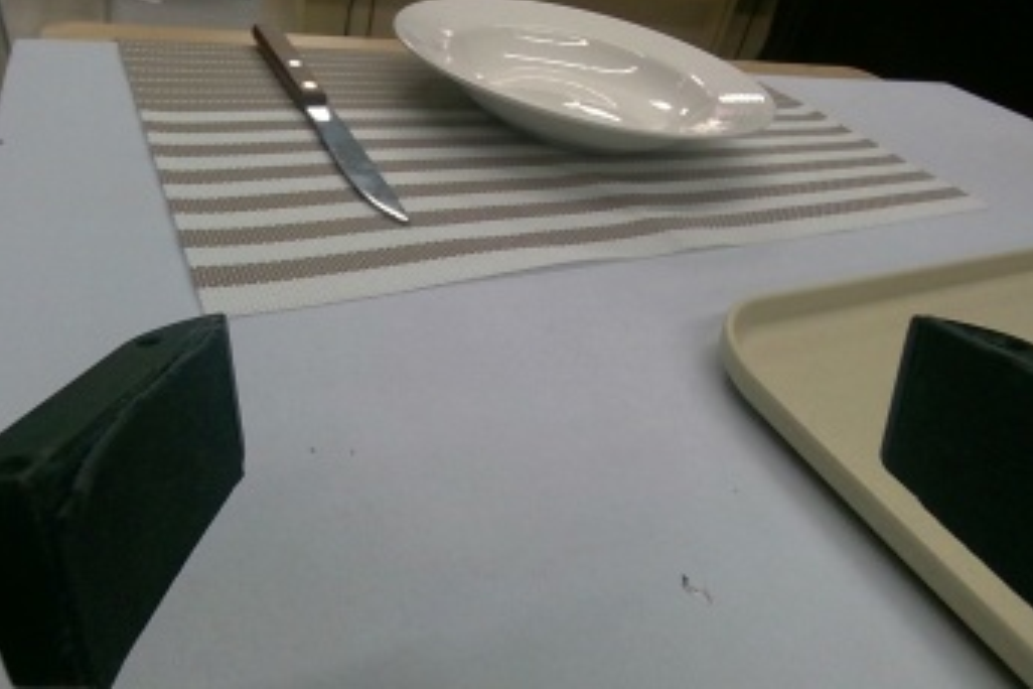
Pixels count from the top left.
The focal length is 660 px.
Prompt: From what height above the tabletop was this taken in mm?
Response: 131 mm.

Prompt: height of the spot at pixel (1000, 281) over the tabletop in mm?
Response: 0 mm.

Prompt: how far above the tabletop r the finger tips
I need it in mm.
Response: 64 mm.

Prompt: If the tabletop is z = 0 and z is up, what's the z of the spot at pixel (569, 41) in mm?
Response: 24 mm.

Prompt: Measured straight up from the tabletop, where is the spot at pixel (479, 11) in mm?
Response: 32 mm.

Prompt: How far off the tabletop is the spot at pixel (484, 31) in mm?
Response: 25 mm.

